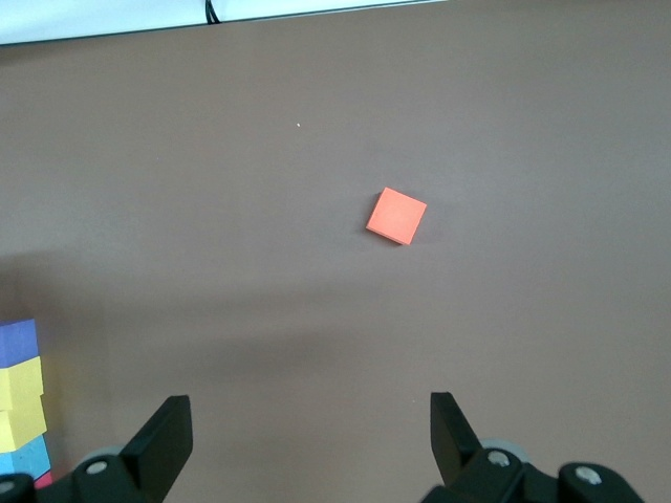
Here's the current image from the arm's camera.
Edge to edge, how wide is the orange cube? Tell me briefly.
The width of the orange cube is 6.5 centimeters.
